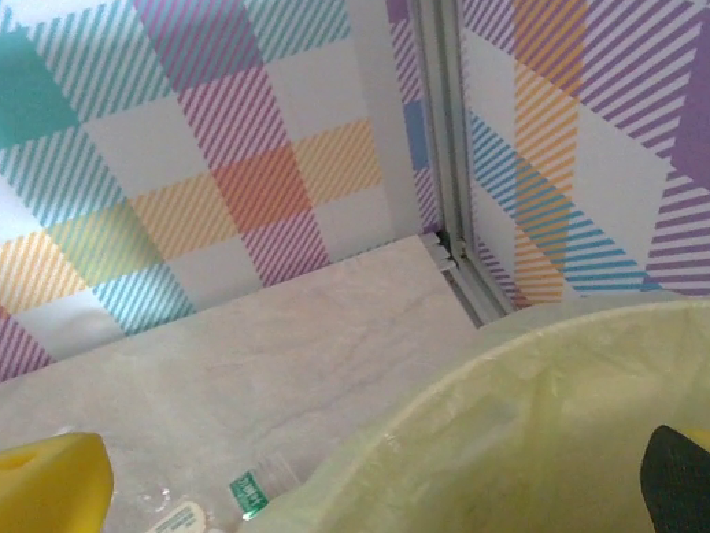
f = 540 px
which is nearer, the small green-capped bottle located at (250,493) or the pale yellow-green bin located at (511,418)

the pale yellow-green bin

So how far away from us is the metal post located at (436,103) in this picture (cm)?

55.5 cm

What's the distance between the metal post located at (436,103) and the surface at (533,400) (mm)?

422 mm

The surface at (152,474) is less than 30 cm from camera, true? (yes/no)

no

